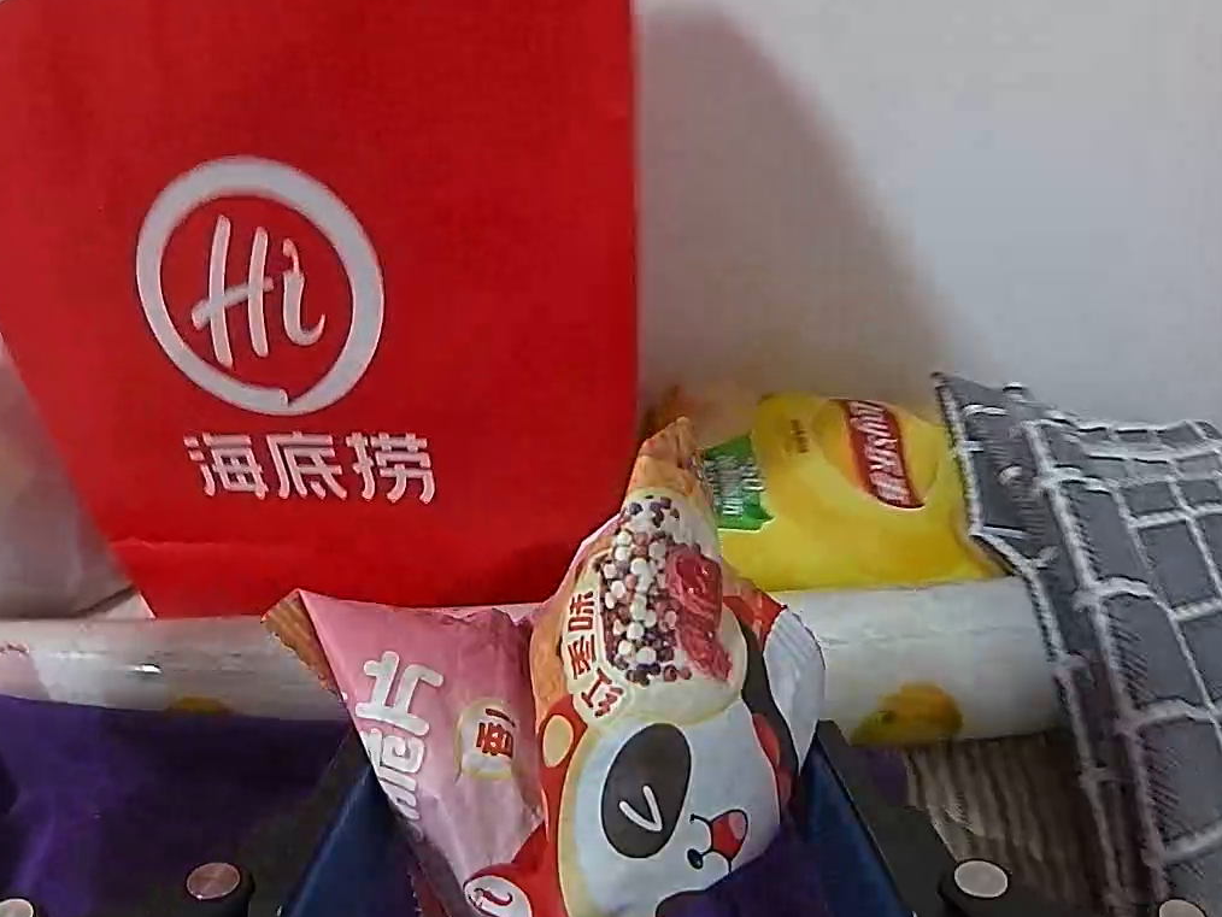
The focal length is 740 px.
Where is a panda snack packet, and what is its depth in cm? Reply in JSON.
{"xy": [669, 768], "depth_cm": 8.5}
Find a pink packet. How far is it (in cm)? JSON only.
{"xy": [428, 706], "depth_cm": 10.1}
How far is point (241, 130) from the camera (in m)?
0.154
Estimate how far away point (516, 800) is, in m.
0.094
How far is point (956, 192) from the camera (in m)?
0.281
